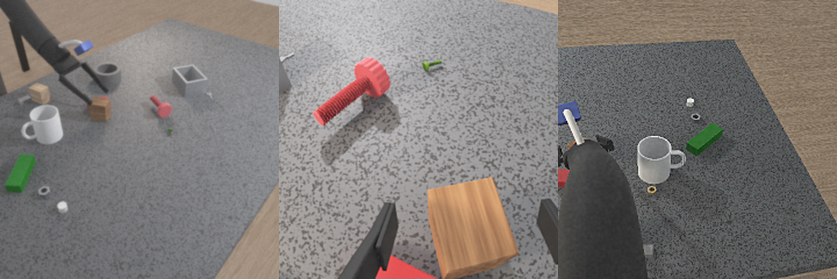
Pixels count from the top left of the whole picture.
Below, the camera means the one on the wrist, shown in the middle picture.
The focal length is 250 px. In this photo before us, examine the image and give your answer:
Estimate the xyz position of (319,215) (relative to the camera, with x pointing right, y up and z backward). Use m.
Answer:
(-0.094, -0.069, -0.210)

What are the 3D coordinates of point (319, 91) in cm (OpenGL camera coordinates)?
(-13.5, 6.4, -31.3)

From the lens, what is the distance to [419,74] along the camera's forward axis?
12.73 inches

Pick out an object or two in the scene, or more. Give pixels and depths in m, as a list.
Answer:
- key (285, 57): 0.373 m
- block (470, 228): 0.138 m
- bolt (366, 81): 0.272 m

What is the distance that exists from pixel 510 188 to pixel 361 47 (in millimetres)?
309

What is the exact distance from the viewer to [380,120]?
0.276m

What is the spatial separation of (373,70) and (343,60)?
0.405 feet

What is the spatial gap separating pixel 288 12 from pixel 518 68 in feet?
1.881

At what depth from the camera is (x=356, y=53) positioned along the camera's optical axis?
36.5 cm

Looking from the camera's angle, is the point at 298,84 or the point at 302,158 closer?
the point at 302,158

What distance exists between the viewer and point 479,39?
0.381m

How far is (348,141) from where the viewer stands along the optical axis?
0.260m

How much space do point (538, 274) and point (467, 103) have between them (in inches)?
7.95

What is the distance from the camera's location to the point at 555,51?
364 mm

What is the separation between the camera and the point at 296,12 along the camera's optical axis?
0.510 metres

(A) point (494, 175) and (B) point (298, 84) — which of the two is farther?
(B) point (298, 84)

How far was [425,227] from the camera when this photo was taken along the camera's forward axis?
20.0cm
